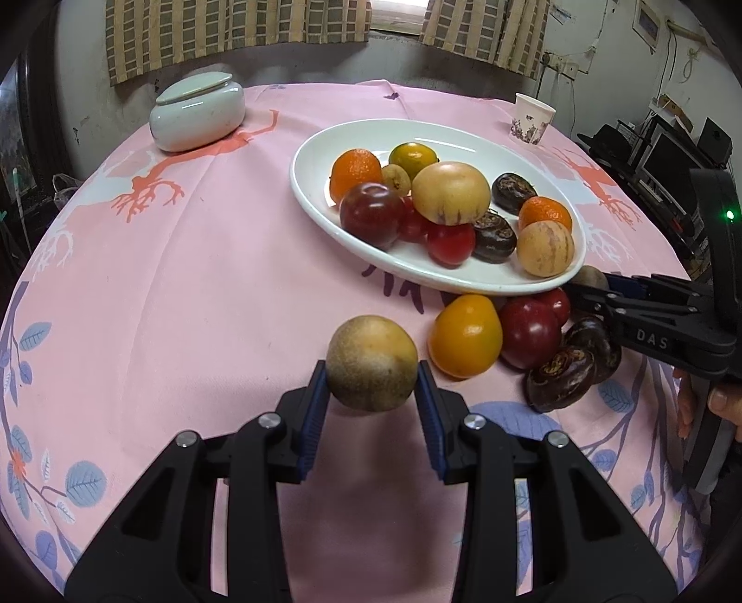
The direct distance between the paper cup at 532,118 and the round tan-brown fruit at 372,356 works out to 45.4 cm.
The real width of the round tan-brown fruit at 372,356 is roughly 3.6 cm.
From where the picture was taken, the paper cup is about 33.2 cm away.
Along the camera's viewing axis, the round tan-brown fruit at 372,356 is 10.4 cm out.
